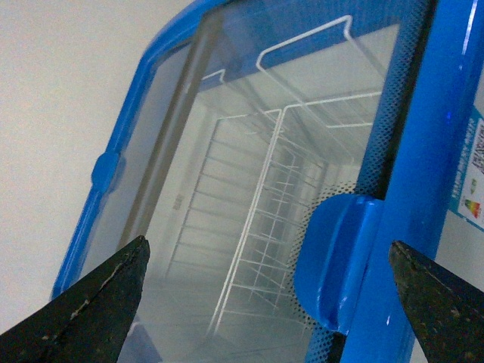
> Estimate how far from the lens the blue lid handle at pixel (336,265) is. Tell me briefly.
That's 6.4 inches.
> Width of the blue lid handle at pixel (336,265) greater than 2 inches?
No.
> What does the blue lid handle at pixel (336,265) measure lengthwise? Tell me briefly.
2.9 inches, roughly.
